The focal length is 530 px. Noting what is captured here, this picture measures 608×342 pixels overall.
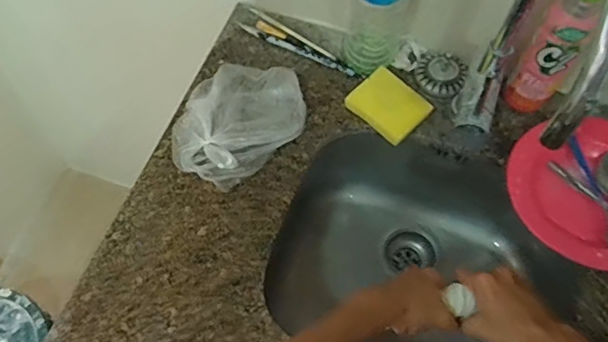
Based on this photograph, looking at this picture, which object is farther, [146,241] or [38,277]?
[38,277]

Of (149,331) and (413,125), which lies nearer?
(149,331)

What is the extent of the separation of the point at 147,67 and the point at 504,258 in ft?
2.93

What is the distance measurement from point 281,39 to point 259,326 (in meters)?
0.44

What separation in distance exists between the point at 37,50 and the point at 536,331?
1207 millimetres

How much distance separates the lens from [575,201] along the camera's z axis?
686 millimetres

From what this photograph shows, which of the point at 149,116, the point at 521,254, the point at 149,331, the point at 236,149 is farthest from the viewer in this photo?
the point at 149,116

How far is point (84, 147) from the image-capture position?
156.7cm

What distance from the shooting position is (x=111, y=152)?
5.113ft

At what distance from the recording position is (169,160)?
0.71 m

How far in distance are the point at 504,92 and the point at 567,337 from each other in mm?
366

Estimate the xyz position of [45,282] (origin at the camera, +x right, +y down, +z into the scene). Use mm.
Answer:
(-727, 313, 1455)

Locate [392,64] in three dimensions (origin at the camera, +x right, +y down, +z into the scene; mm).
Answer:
(130, -156, 800)

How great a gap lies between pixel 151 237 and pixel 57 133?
1050mm

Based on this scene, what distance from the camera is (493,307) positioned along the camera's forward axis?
1.930 ft

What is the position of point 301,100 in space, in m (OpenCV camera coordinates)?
(-0.004, -0.096, 0.743)

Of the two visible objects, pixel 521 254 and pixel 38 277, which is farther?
pixel 38 277

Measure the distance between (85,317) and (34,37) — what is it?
0.85m

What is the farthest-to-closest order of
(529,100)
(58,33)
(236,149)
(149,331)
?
(58,33)
(529,100)
(236,149)
(149,331)

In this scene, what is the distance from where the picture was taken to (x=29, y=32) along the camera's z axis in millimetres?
1202

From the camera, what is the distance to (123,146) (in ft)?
5.00

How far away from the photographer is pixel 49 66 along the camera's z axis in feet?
4.26

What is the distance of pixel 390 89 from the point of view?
742 mm
